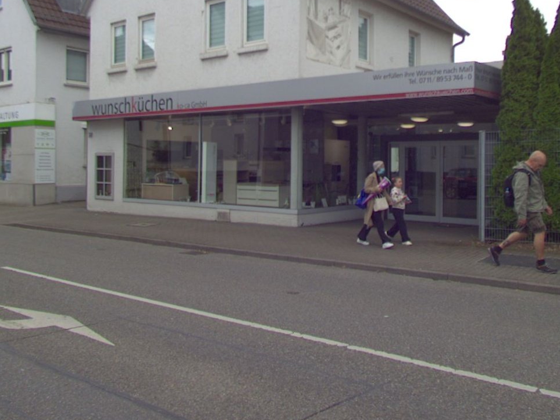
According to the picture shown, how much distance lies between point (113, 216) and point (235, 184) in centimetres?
402

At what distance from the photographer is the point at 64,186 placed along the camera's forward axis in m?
23.0

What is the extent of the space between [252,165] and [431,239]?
9187 mm

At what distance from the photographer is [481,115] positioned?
1777cm

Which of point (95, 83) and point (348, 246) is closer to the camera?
point (348, 246)

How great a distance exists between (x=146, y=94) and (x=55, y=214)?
15.6ft

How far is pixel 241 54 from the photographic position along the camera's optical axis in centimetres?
1494

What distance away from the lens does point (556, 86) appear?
10.1 metres

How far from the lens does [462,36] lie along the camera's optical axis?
2006 centimetres

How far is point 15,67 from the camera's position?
74.5 feet

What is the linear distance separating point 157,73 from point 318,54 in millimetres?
5448

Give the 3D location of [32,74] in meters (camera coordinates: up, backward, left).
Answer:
(5.02, -21.94, 9.38)

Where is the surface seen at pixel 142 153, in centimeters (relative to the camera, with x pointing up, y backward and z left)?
(181, -1892, 445)

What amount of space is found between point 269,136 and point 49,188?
877cm

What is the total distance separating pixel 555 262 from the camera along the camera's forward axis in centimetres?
823

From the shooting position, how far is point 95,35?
19.2 m

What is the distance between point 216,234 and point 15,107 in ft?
46.3

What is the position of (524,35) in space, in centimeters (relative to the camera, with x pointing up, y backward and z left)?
(315, -1044, -455)

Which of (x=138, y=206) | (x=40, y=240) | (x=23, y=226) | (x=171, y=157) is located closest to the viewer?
(x=40, y=240)

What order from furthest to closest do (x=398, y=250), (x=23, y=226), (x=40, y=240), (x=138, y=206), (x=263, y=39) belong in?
(x=138, y=206) > (x=23, y=226) > (x=263, y=39) > (x=40, y=240) > (x=398, y=250)

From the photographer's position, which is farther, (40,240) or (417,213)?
(417,213)

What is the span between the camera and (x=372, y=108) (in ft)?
48.6

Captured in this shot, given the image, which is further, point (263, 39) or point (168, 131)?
point (168, 131)
